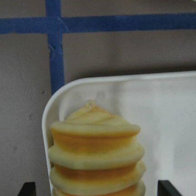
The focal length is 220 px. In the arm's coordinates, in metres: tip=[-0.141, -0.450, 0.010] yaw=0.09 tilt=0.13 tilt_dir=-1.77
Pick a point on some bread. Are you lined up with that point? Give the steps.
Bread: pixel (95, 156)
Going straight down, the gripper lands at: (95, 187)
Offset right in the picture: about -0.001 m
Offset up in the picture: about 0.037 m
Picture right, in the arm's axes = (cos(yaw), sin(yaw)) = (cos(0.09), sin(0.09)) = (0.996, 0.090)
Picture up, in the arm's axes = (-sin(yaw), cos(yaw)) = (-0.090, 0.996)
Move = offset right * picture right + offset up * picture up = -0.001 * (0.996, 0.090) + 0.037 * (-0.090, 0.996) = (-0.004, 0.037) m
New position = tip + move = (-0.141, -0.450) + (-0.004, 0.037) = (-0.145, -0.413) m
Length of the move = sqrt((-0.004)^2 + 0.037^2) = 0.037 m
Lined up (within 0.02 m)? 0.037 >= 0.02, so no
